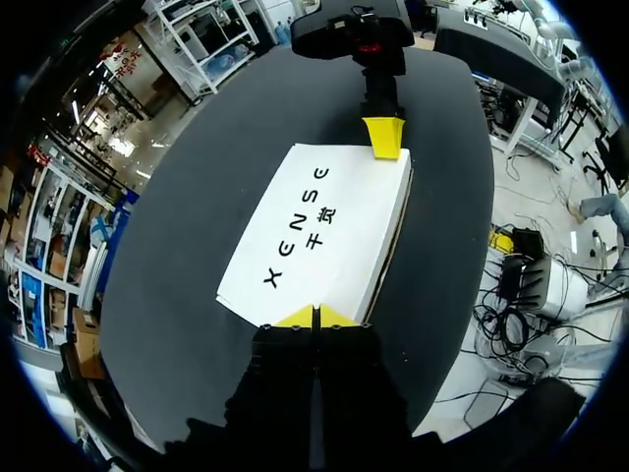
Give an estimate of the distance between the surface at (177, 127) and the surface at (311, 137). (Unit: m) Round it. 3.13
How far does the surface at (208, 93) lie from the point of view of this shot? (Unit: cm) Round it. 236
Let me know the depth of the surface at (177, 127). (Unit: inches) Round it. 88
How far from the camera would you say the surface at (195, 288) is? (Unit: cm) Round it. 25
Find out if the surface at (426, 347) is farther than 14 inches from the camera nope
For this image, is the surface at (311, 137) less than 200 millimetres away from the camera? nope
